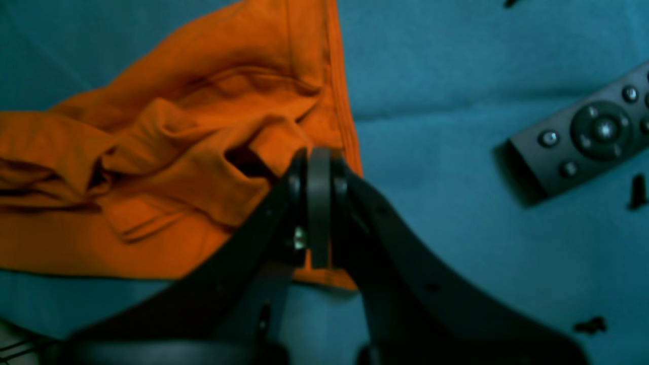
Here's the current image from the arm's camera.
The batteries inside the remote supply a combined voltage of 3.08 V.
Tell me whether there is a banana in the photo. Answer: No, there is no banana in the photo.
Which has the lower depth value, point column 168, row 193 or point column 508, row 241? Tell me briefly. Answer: Point column 508, row 241 is in front.
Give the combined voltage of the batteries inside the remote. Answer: The combined battery voltage is 3.08 V.
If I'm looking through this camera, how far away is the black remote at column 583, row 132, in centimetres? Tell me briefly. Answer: 14.1 cm, roughly.
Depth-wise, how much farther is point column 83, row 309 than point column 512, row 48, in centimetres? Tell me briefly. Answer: Around 6.5 cm, I think.
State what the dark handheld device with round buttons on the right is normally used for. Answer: It is normally used to control a device such as a television from a distance.
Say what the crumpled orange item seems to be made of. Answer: Woven fabric
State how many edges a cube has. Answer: A cube has 12 edges.
